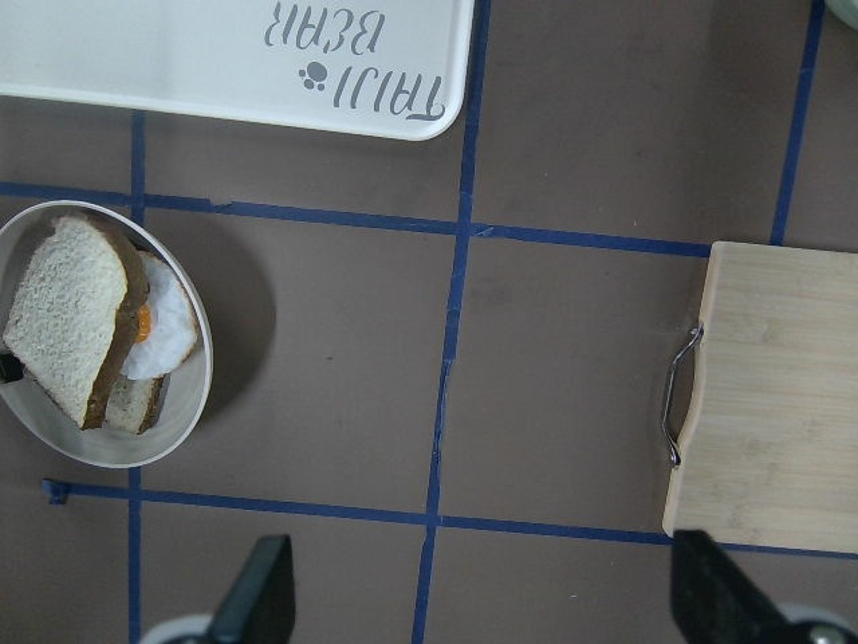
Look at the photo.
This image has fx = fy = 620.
### what's the in-plane offset to the bread at <70, 332> from the tool tip's line
A rough figure will do. Say it as you would aloud.
Left: eleven inches; up: one inch

### gripper pushed 30 inches where it points... still short of the bread at <70, 332>?
Nope

